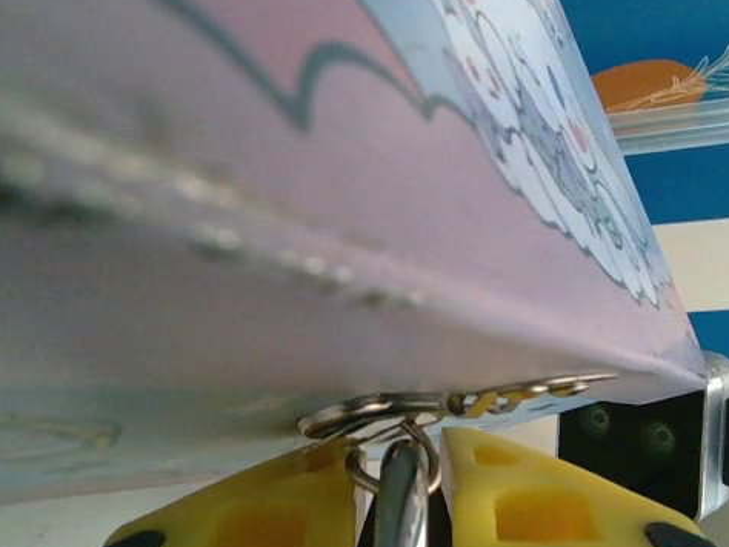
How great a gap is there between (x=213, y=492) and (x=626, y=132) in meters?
0.770

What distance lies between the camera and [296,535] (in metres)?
0.071

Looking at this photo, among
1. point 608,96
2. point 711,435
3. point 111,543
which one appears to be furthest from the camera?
point 608,96

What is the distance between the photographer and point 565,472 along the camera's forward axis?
76 millimetres

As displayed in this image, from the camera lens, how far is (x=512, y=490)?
0.238 ft

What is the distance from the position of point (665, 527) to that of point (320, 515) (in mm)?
37

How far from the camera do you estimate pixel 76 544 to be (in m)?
0.144

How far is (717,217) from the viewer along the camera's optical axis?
28.11 inches

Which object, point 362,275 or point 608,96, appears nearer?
point 362,275

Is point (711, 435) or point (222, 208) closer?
point (222, 208)

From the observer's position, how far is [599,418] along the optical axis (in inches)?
7.12

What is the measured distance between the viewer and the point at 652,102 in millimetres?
674

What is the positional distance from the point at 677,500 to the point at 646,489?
0.010 meters

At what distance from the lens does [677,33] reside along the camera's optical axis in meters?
0.562

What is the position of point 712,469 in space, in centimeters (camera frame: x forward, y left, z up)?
(15.8, -9.2, -5.2)

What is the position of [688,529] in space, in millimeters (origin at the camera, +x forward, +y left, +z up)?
(63, -34, -27)

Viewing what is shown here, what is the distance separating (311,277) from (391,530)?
0.112ft

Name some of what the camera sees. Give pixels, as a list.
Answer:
- wire ring (379,417)
- spare key (531,395)
